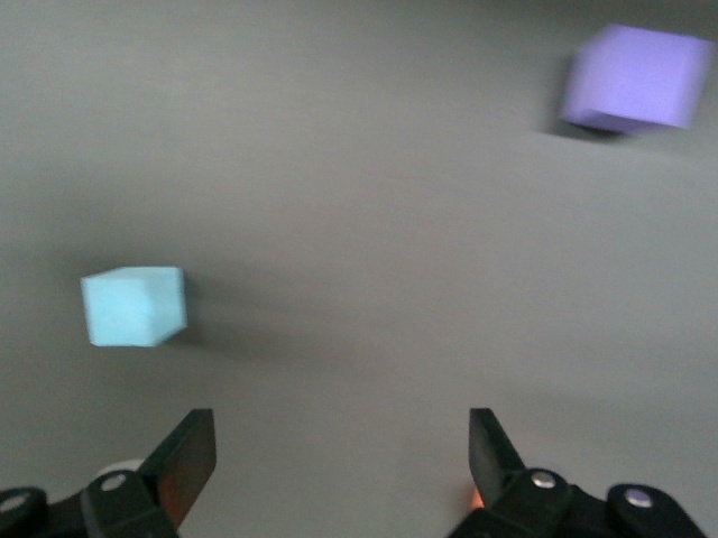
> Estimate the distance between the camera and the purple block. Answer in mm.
About 317 mm
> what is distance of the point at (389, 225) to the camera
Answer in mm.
About 406 mm
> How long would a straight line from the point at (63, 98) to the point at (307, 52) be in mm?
About 238 mm
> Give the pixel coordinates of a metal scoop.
I don't see a metal scoop.
